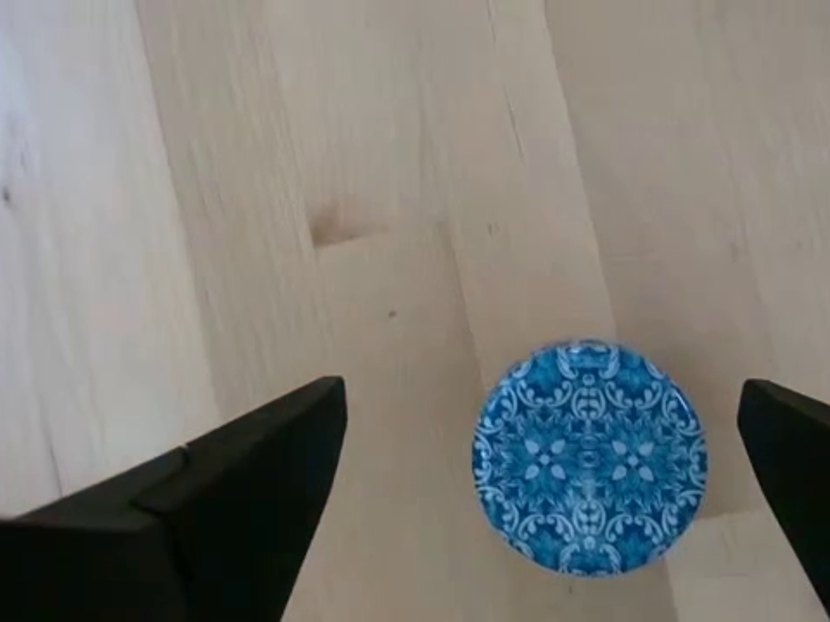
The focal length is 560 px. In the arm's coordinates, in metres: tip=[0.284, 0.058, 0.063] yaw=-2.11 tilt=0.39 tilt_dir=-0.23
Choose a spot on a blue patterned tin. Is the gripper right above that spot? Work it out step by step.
Blue patterned tin: pixel (590, 453)
Where the gripper would land: (556, 384)
Error right in the image ≈ 0.009 m
Error up in the image ≈ -0.018 m
Image right, in the arm's axes = (cos(yaw), sin(yaw)) = (cos(-2.11), sin(-2.11)) = (-0.513, -0.858)
Image up, in the arm's axes = (-sin(yaw), cos(yaw)) = (0.858, -0.513)
Move = error right * image right + error up * image up = 0.009 * (-0.513, -0.858) + (-0.018) * (0.858, -0.513) = (-0.020, 0.002) m
Goal = tip + move = (0.284, 0.058) + (-0.020, 0.002) = (0.264, 0.060) m
Distance to move = sqrt((-0.020)^2 + 0.002^2) = 0.02010 m
Lined up (within 0.02 m)? 0.02010 >= 0.02, so no
